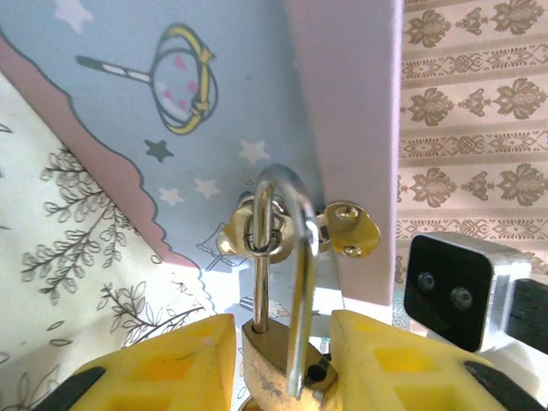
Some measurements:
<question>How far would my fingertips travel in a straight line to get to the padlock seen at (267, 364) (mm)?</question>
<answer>10</answer>
